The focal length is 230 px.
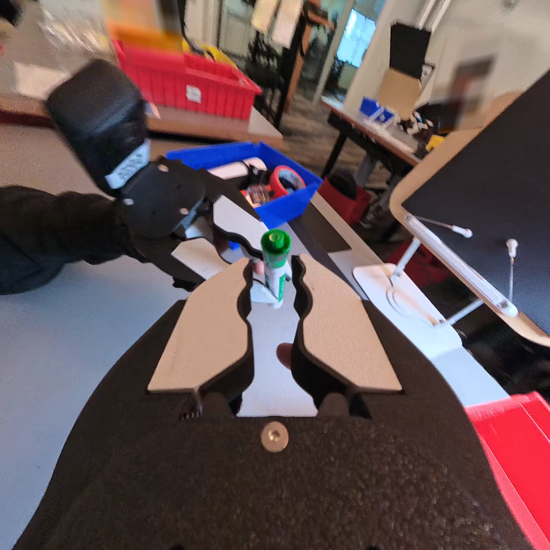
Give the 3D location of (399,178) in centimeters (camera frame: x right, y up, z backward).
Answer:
(105.2, 81.8, -194.6)

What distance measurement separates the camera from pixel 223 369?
0.220 feet

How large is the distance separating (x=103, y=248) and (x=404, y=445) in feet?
1.010

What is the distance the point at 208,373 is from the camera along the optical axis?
0.066 m

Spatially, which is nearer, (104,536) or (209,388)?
(104,536)

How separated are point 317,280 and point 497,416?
0.431 meters

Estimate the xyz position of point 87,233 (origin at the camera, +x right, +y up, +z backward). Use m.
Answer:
(-0.200, 0.044, -0.246)

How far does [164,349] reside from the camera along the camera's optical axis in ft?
0.241

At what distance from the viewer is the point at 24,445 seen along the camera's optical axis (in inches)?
8.46

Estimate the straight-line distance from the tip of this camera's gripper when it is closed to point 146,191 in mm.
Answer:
126

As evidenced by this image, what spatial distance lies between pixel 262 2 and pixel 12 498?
348.4 centimetres

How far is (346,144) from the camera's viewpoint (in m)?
4.050

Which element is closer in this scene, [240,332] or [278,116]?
[240,332]

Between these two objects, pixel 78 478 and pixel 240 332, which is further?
pixel 240 332

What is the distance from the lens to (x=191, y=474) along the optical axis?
0.044 m

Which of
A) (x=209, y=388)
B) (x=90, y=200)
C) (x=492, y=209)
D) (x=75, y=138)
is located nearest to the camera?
(x=209, y=388)

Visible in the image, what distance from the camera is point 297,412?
0.301 m

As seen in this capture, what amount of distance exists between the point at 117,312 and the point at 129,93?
0.288 meters

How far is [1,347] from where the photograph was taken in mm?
257

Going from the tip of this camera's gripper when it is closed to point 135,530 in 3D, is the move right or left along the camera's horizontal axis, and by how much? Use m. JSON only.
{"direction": "left", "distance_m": 0.022}

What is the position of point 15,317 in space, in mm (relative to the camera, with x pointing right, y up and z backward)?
(-315, -52, -280)

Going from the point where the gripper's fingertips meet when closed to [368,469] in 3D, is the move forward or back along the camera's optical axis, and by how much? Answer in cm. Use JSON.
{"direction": "back", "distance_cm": 9.9}

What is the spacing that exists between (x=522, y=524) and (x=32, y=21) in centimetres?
185.8

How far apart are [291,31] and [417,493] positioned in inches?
118.26

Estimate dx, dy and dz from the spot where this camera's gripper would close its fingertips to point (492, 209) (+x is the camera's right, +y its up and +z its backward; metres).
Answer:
(0.328, 0.090, -0.203)

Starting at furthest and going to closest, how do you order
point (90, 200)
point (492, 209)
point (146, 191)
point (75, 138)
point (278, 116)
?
point (278, 116)
point (492, 209)
point (90, 200)
point (146, 191)
point (75, 138)

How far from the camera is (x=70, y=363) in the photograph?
0.874 ft
